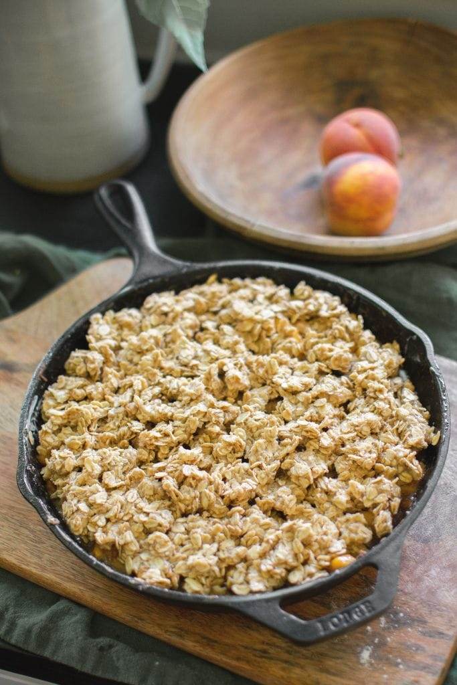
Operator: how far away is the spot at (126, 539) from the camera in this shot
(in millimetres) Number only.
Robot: 653
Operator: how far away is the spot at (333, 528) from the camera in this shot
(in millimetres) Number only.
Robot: 656
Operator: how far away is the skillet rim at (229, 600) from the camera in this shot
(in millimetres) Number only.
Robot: 616
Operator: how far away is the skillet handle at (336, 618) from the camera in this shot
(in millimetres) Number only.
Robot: 610
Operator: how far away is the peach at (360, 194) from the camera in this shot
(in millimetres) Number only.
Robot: 884
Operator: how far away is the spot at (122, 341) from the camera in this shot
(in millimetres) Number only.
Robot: 764
